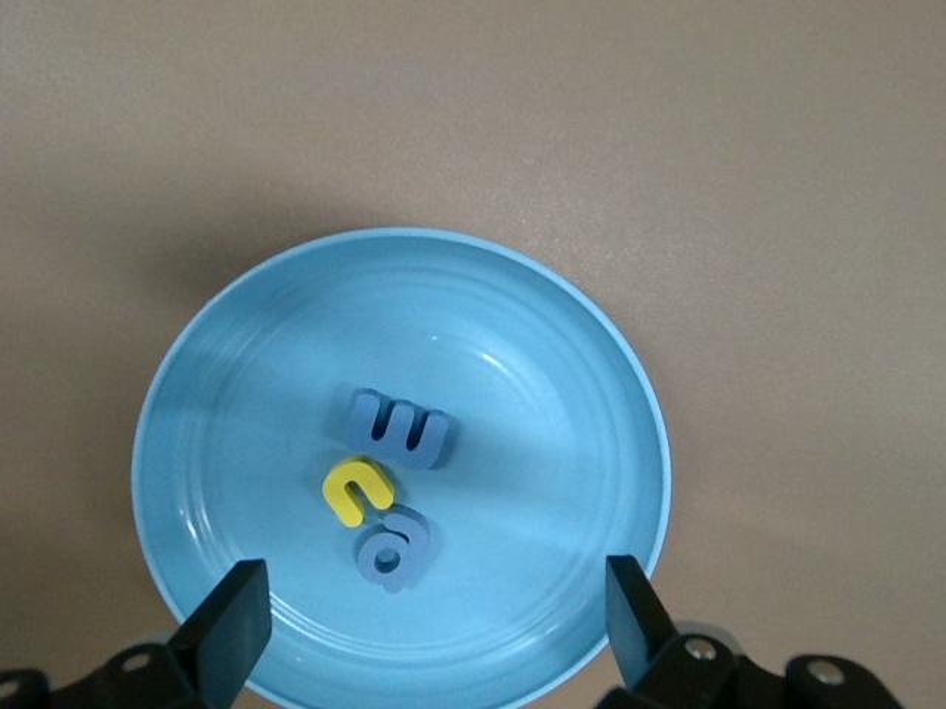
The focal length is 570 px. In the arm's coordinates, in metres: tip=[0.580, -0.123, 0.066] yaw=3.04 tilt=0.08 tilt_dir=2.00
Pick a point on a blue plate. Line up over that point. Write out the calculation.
Blue plate: at (445, 321)
Spot straight below the gripper: (441, 477)
Error right in the picture ≈ 0.003 m
Error up in the picture ≈ 0.063 m
Picture right, in the arm's axes = (cos(yaw), sin(yaw)) = (cos(3.04), sin(3.04)) = (-0.995, 0.101)
Picture up, in the arm's axes = (-sin(yaw), cos(yaw)) = (-0.101, -0.995)
Move = error right * picture right + error up * picture up = 0.003 * (-0.995, 0.101) + 0.063 * (-0.101, -0.995) = (-0.009, -0.062) m
Target = tip + move = (0.580, -0.123) + (-0.009, -0.062) = (0.571, -0.185) m
Distance to move = sqrt((-0.009)^2 + (-0.062)^2) = 0.063 m
Already lined up (within 0.02 m)? 0.063 >= 0.02, so no
